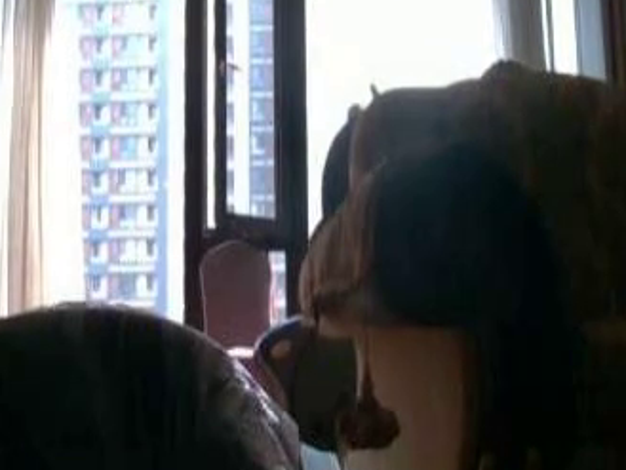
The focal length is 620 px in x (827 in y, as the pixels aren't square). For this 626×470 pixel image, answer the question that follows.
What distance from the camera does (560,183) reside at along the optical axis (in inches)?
61.51

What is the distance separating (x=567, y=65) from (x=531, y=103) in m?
2.496

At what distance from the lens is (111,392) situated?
22.8 cm

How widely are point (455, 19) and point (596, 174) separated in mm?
2614

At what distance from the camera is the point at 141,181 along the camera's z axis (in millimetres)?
3618

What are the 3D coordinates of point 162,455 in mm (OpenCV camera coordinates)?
(-57, 63, 226)

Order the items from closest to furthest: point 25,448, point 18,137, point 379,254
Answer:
point 25,448 < point 379,254 < point 18,137

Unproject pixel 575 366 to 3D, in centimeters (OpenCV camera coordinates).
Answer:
(37.7, 14.4, 93.6)

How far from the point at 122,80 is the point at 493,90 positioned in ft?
8.657

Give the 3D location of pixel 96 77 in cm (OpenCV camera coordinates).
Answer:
(-132.3, -72.0, 365.8)

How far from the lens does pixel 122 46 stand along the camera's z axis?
370.8 cm

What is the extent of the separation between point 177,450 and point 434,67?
3887mm

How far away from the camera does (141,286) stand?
11.542 ft

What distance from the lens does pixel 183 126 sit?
369.5 cm

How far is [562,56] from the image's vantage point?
389.9 centimetres

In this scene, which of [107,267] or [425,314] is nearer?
[425,314]

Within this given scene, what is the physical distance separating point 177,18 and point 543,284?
3.239m

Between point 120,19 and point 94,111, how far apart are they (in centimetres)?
46.3

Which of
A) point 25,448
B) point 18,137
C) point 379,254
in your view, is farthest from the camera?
point 18,137

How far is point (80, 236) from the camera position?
3525 mm

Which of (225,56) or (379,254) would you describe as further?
(225,56)

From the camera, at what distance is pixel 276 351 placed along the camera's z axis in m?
2.615

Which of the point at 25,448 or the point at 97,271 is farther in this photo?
the point at 97,271
